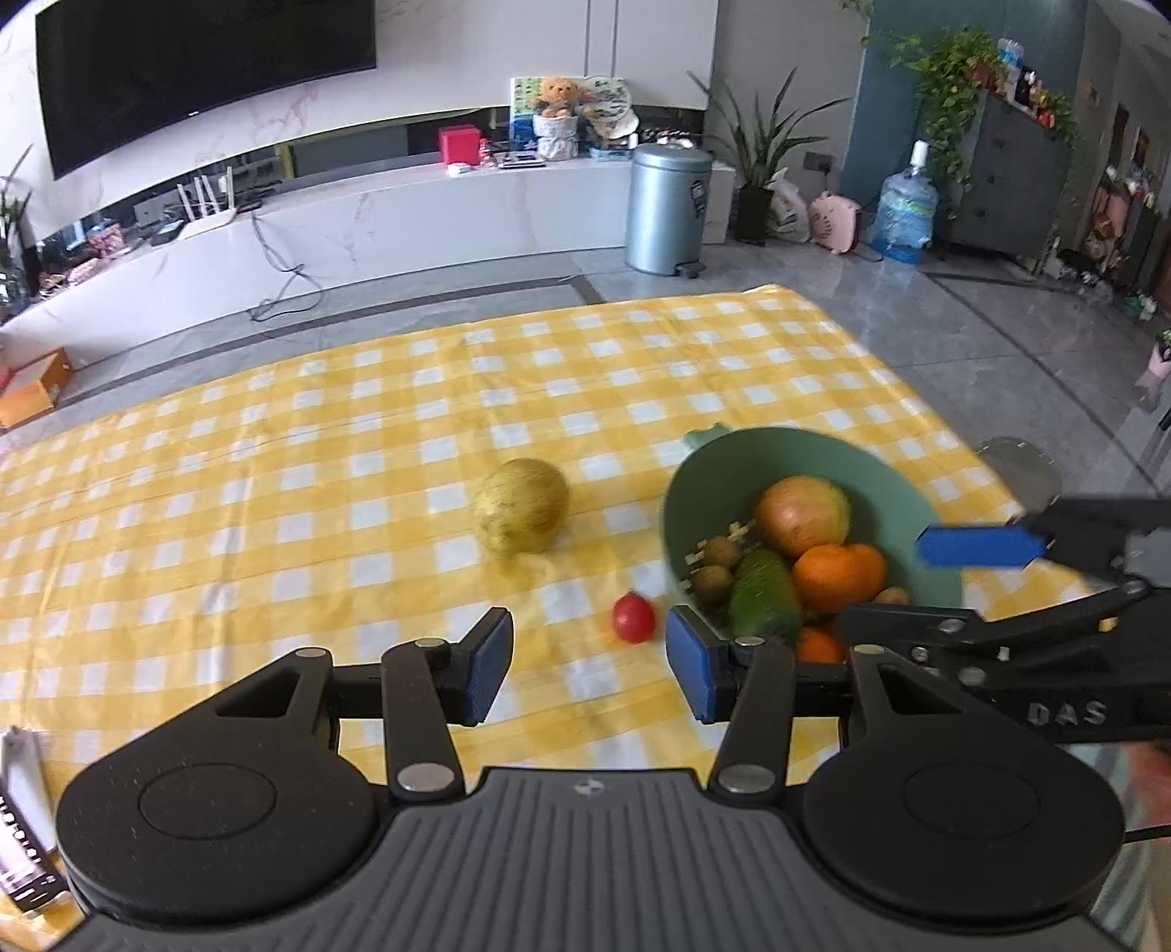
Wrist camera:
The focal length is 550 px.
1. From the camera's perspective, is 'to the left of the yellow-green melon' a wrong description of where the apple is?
yes
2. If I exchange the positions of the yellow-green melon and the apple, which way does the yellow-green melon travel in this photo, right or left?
right
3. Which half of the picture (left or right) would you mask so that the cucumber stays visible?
left
